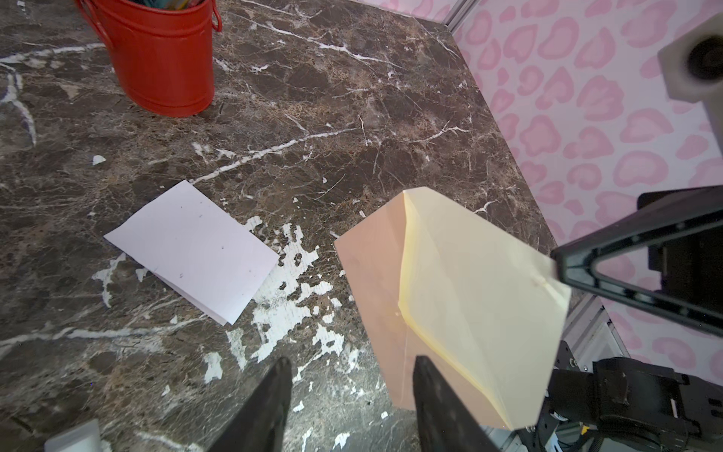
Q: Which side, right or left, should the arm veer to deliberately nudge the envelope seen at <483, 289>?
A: right
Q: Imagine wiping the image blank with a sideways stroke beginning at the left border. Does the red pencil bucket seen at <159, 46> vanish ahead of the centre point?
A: yes
